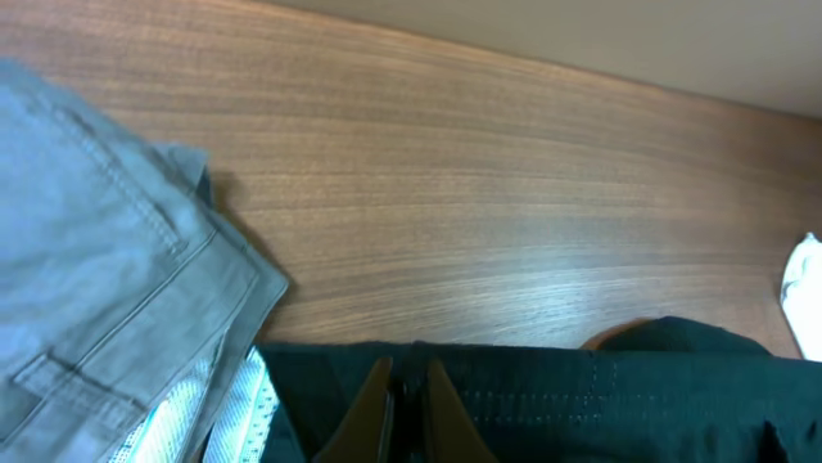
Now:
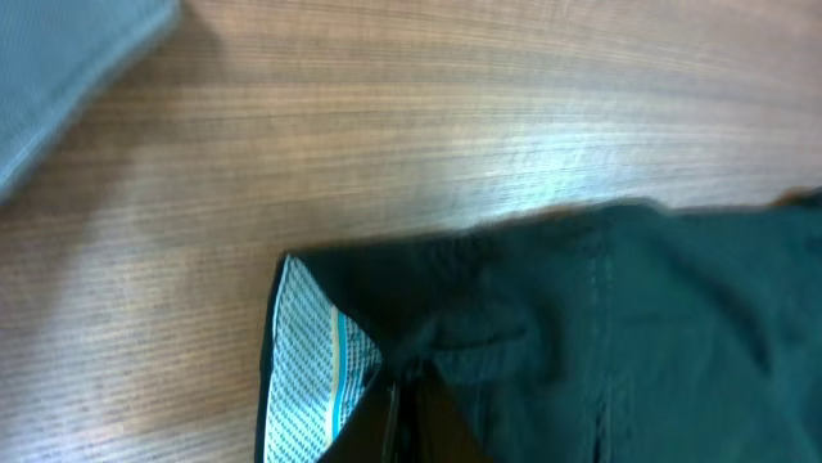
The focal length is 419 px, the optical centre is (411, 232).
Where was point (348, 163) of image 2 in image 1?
[347, 329]
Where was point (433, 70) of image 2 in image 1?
[385, 282]
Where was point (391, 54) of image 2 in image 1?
[365, 279]
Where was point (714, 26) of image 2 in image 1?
[557, 227]
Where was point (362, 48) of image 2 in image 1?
[353, 279]
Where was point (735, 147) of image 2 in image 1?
[585, 292]
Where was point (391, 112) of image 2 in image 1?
[366, 304]
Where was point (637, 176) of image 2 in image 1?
[509, 318]
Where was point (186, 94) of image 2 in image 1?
[284, 308]
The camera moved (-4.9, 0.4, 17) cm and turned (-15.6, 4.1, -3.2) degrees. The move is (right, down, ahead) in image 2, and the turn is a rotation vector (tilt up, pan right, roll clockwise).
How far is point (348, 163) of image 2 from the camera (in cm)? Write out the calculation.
Same point in image 1: (347, 329)
Lens distortion: small
Corrected for the turn = (347, 329) rotated by (15.6, -4.1, 3.2) degrees = (316, 209)
Parallax in y = 209 − 163 = 46 px
Pixels from centre = 209 − 232 = -23 px
Depth = (focal length × move down − pixels from centre × move ahead) ÷ parallax = (419 × 0.4 − (-23) × 17) ÷ 46 = (167.6 − (-391)) ÷ 46 = 558.6 ÷ 46 = 12.1 cm
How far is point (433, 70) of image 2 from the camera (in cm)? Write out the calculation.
Same point in image 1: (385, 282)
Lens distortion: small
Corrected for the turn = (385, 282) rotated by (15.6, -4.1, 3.2) degrees = (355, 165)
Parallax in y = 165 − 70 = 95 px
Pixels from centre = 165 − 232 = -67 px
Depth = (focal length × move down − pixels from centre × move ahead) ÷ parallax = (419 × 0.4 − (-67) × 17) ÷ 95 = (167.6 − (-1139)) ÷ 95 = 1306.6 ÷ 95 = 13.8 cm
